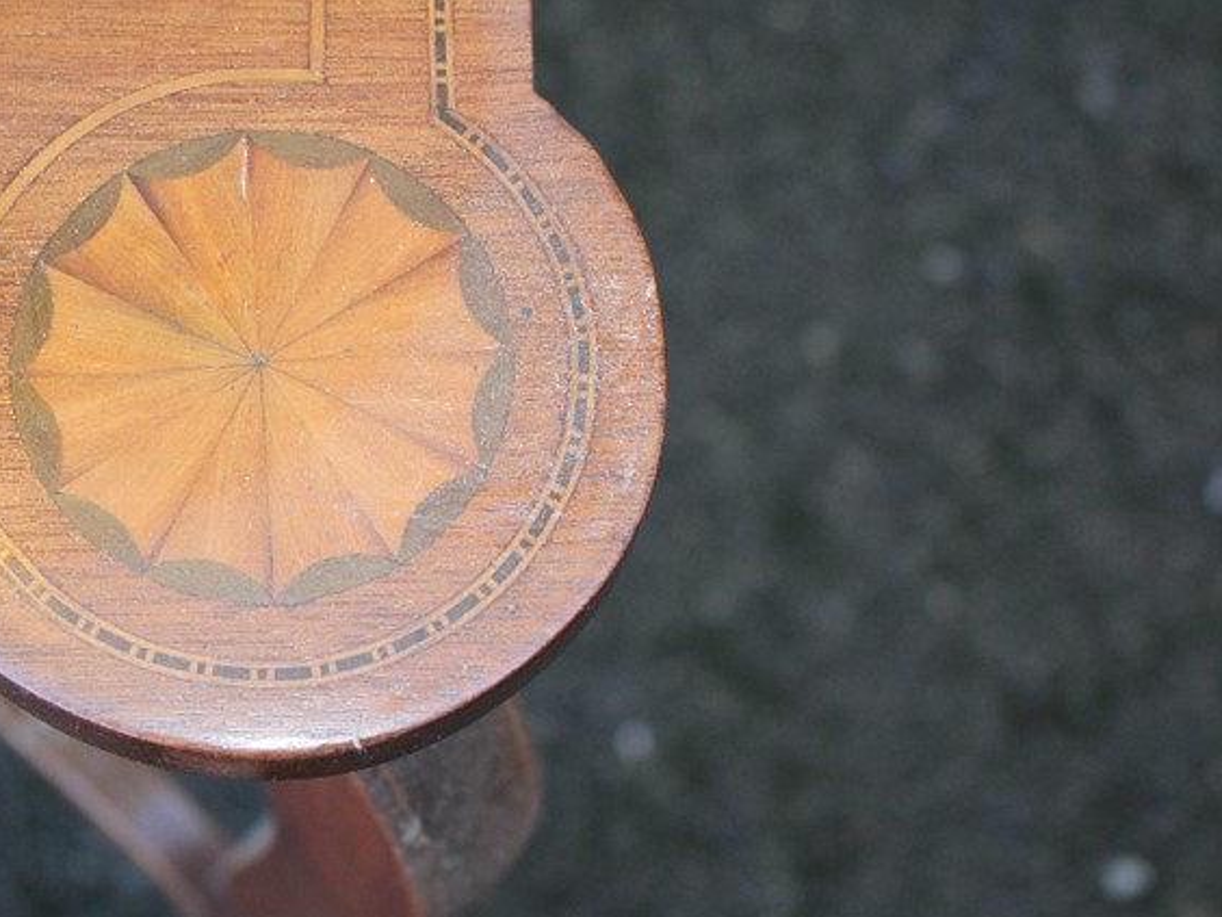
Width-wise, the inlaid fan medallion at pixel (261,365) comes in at 0.07 m.
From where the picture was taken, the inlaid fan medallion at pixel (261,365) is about 0.44 m away.
